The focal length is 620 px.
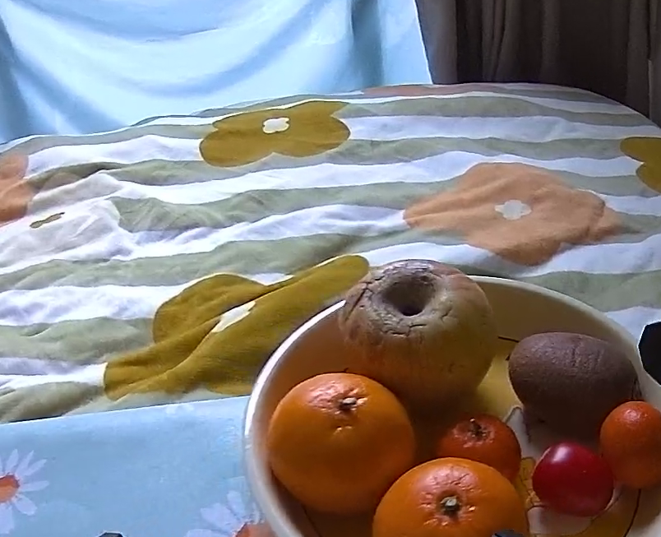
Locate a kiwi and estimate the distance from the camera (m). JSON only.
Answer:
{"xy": [568, 375], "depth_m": 0.259}

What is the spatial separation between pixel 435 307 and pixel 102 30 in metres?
1.41

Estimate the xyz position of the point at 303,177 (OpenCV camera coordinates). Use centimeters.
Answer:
(-4.0, -14.1, 93.6)

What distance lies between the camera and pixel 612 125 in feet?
3.56

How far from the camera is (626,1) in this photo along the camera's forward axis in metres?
1.23

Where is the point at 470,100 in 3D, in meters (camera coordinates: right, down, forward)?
(0.262, -0.325, 1.115)

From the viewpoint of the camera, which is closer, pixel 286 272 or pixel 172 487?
pixel 172 487

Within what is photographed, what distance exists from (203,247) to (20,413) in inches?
13.17

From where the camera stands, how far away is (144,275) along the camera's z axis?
2.559 feet

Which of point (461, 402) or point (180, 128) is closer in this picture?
point (461, 402)

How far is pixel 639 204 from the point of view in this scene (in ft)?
2.68

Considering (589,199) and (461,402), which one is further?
(589,199)

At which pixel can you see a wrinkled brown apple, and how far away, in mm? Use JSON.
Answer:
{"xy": [417, 333], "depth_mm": 255}

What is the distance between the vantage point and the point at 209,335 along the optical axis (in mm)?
638

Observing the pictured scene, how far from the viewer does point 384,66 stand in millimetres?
1530

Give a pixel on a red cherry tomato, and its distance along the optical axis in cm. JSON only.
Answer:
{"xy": [570, 479], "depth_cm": 22.4}

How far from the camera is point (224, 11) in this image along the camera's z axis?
1.40 m

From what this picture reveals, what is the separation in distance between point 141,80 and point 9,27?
1.264 feet

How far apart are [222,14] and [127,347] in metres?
1.03

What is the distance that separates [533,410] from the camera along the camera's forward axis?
26.9cm

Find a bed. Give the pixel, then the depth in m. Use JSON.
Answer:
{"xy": [234, 219], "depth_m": 0.862}
